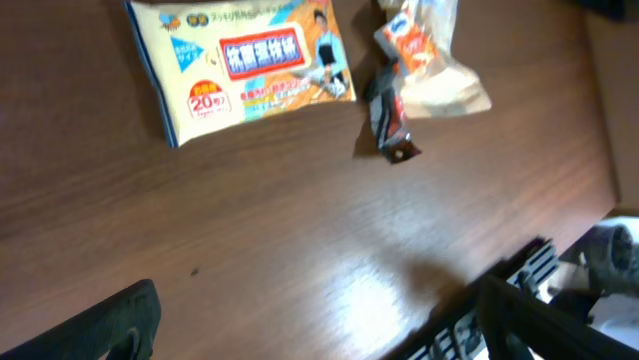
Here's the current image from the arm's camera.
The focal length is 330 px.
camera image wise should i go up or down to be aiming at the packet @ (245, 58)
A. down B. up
B.
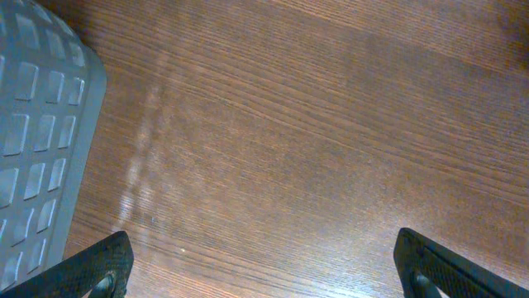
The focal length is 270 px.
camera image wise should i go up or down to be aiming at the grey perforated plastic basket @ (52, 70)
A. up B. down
A.
